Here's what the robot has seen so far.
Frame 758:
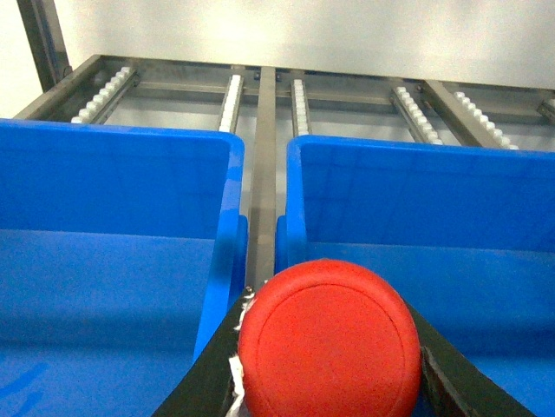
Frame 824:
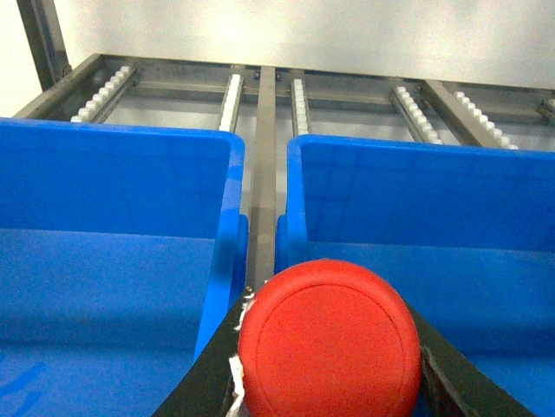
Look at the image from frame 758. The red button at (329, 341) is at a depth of 6.8 cm.
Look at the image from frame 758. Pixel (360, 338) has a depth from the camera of 6.8 cm.
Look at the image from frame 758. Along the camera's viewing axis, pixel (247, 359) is 6.8 cm out.
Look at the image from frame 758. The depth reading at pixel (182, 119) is 98.3 cm.
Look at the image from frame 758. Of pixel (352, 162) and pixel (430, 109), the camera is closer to pixel (352, 162).
